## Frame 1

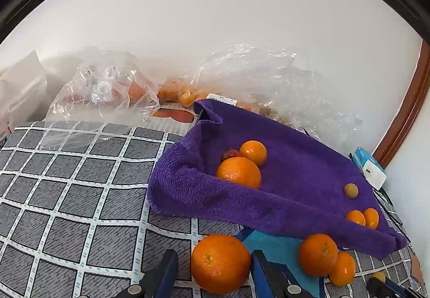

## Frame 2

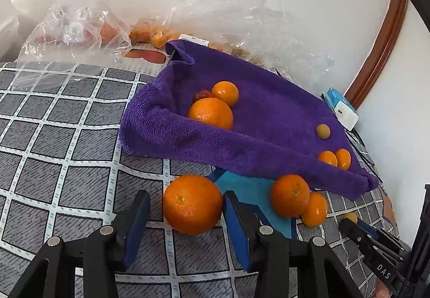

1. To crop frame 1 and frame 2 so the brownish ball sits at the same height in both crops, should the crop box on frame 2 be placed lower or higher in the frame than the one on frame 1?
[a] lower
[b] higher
b
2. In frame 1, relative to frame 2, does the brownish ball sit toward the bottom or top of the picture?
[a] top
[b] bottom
b
